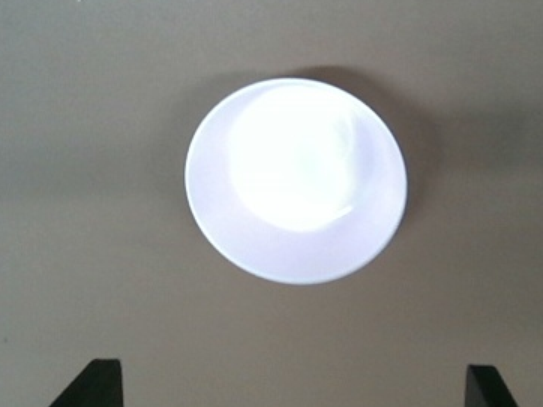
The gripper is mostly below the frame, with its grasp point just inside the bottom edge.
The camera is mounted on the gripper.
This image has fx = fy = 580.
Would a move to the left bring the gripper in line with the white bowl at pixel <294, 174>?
Yep

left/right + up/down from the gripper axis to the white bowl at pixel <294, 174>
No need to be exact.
Left: 0.01 m; up: 0.05 m.

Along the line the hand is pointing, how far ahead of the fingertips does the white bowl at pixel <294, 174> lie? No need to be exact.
0.19 m.

